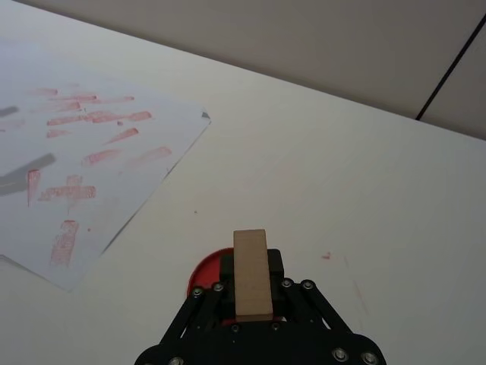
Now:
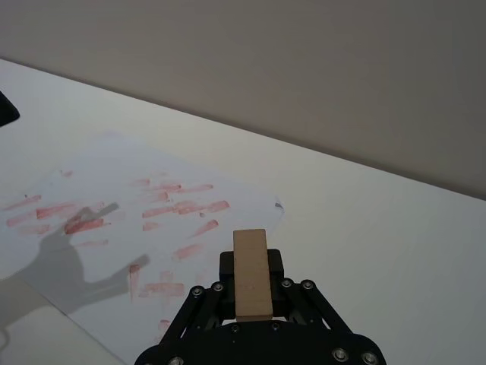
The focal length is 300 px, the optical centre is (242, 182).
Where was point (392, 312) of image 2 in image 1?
[316, 205]
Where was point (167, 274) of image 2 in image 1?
[75, 178]
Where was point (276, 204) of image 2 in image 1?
[202, 114]
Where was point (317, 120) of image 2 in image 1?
[248, 35]
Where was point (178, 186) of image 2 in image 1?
[93, 97]
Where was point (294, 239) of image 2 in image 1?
[220, 145]
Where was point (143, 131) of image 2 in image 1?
[51, 43]
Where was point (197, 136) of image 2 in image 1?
[118, 51]
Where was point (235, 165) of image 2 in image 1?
[159, 80]
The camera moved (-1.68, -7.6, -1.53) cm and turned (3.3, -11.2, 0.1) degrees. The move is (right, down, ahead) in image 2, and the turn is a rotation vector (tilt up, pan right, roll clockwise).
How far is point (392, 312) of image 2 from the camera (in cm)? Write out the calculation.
Match in image 1: (316, 205)
Lens distortion: small
Corrected for the turn = (316, 205) rotated by (-3.3, 11.2, -0.1) degrees = (383, 225)
Shift in y = 225 - 312 = -87 px
Pixels from centre = 225 - 182 = 43 px
Depth = (focal length * move down - pixels from centre * move ahead) / shift = (300 * (-7.6) - 43 * (-1.53)) / (-87) = (-2280 - (-65.79)) / (-87) = -2214.21 / (-87) = 25.5 cm
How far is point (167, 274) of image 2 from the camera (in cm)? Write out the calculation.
Match in image 1: (75, 178)
Lens distortion: small
Corrected for the turn = (75, 178) rotated by (-3.3, 11.2, -0.1) degrees = (145, 195)
Shift in y = 195 - 274 = -79 px
Pixels from centre = 195 - 182 = 13 px
Depth = (focal length * move down - pixels from centre * move ahead) / shift = (300 * (-7.6) - 13 * (-1.53)) / (-79) = (-2280 - (-19.89)) / (-79) = -2260.11 / (-79) = 28.6 cm
